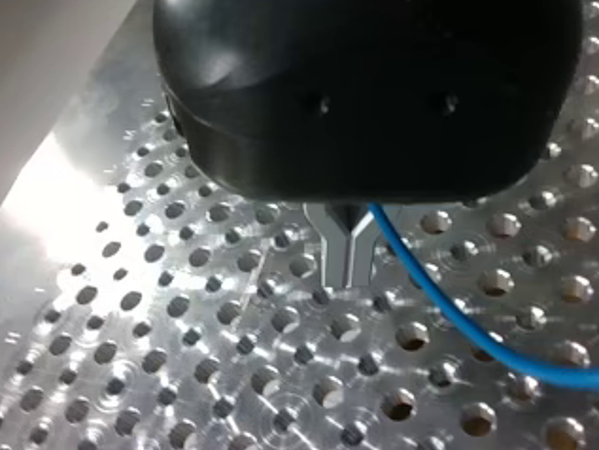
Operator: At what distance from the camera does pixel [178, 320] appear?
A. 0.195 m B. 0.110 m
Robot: A
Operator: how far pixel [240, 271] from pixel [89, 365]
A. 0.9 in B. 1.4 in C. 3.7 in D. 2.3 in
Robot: D
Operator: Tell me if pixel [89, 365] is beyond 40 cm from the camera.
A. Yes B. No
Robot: B
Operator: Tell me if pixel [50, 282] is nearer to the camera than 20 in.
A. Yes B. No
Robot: A
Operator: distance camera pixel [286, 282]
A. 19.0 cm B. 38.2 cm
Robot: A
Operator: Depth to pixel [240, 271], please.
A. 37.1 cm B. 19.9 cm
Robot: B
